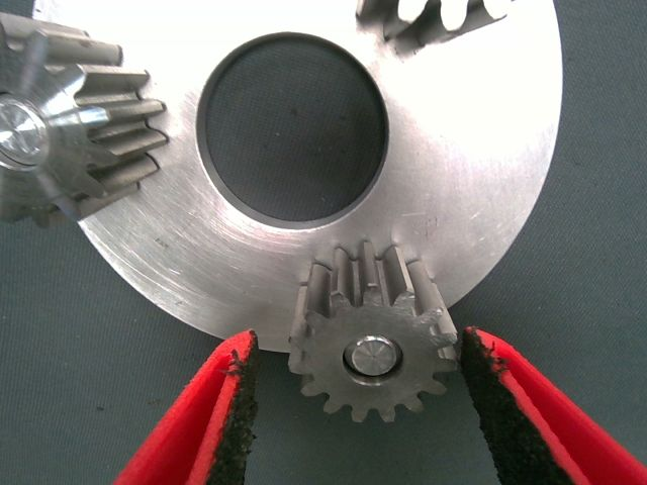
width of the carrier pins in scene: 0.5 in
distance from camera to the carrier pins: 3.6 in
